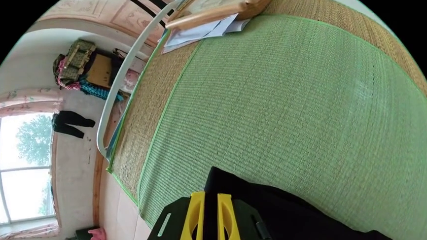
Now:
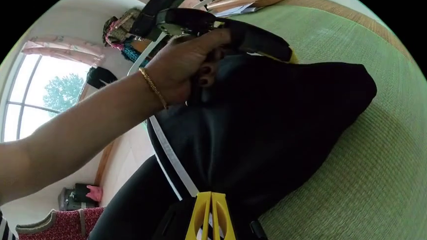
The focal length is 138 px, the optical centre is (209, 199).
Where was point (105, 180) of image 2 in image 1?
[104, 220]
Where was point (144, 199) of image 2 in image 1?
out of view
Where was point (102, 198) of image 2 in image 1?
[107, 238]
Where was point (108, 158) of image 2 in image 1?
[99, 198]
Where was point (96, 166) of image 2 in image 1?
[90, 208]
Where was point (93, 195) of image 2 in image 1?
[97, 238]
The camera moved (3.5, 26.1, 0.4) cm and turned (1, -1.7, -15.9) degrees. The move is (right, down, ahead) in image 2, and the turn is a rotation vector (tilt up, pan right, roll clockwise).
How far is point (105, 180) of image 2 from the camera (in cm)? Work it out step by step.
Same point in image 1: (104, 220)
Lens distortion: too large to triangulate
Depth by eye: about 228.6 cm
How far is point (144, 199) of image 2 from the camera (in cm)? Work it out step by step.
Same point in image 1: out of view, so can't triangulate
Depth by eye: about 25.2 cm
